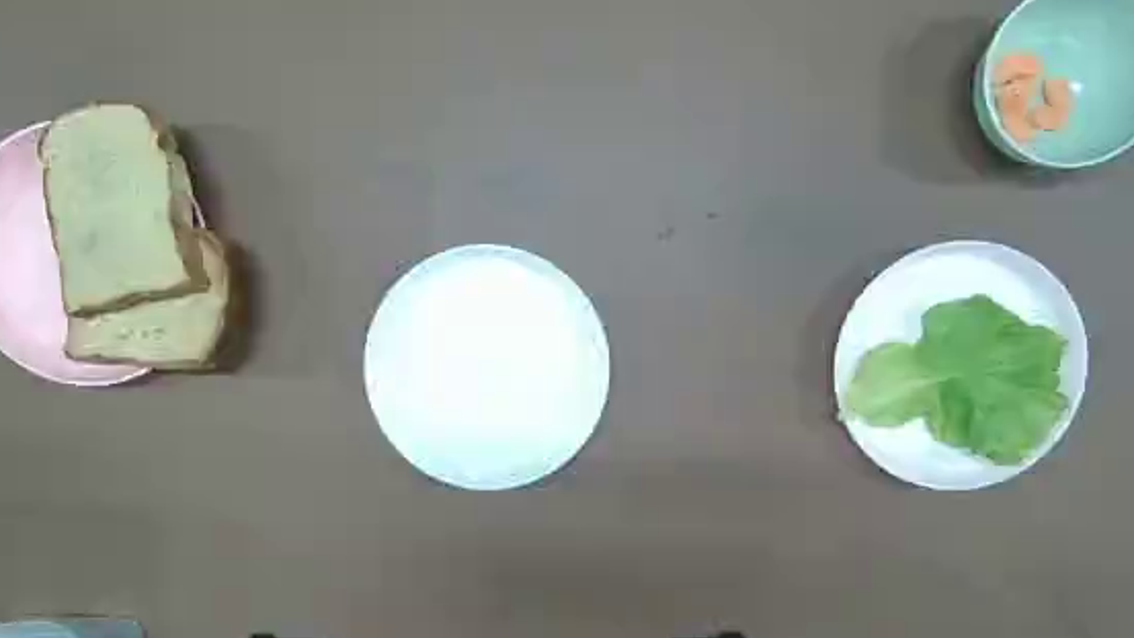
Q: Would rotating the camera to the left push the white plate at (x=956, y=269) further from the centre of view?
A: Yes.
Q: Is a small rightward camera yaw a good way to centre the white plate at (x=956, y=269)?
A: Yes.
